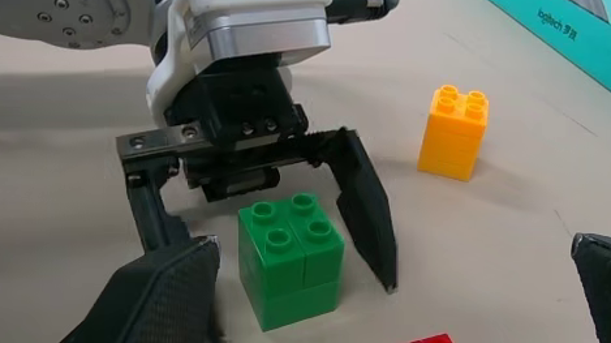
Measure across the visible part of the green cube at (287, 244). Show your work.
True size ≈ 4.4 cm
Edges: (275, 203), (308, 315)
Size in pixels = √((308 − 275)² + (315 − 203)²) = 117 px
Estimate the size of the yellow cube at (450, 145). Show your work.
True size ≈ 4.5 cm
Edges: (444, 174), (463, 95)
Size in pixels = √((463 − 444)² + (174 − 95)²) = 81 px
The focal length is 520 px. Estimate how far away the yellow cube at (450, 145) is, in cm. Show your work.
Depth = focal length × true size ÷ size in pixels = 520 × 4.5 ÷ 81 = 28.9 cm
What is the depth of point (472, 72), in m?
0.400
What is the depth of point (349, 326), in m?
0.196
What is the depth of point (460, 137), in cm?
26.7
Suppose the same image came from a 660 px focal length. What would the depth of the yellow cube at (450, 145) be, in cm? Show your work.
Depth = focal length × true size ÷ size in pixels = 660 × 4.5 ÷ 81 = 36.7 cm
